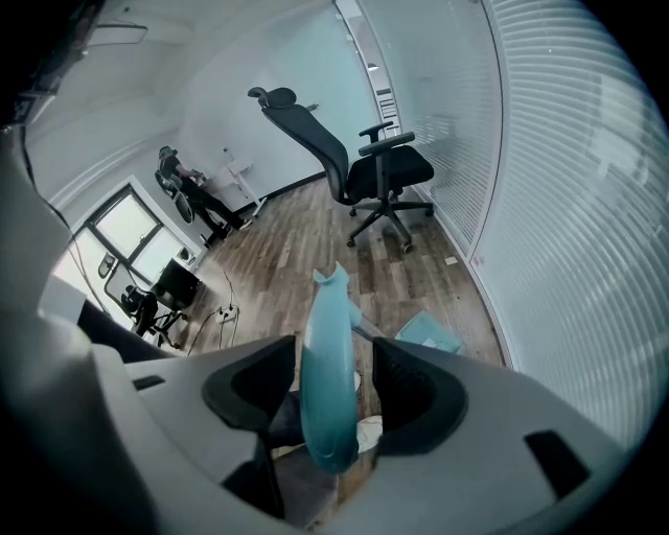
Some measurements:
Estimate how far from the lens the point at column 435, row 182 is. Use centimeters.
Close to 90.0 cm.
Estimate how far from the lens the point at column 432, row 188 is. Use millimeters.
972 mm, roughly.
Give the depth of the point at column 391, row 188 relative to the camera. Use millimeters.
Close to 743 mm.
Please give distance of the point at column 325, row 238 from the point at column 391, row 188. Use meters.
Just about 0.742 m.
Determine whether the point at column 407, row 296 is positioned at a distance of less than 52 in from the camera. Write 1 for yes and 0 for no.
1
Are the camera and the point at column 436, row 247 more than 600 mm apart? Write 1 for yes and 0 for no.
1
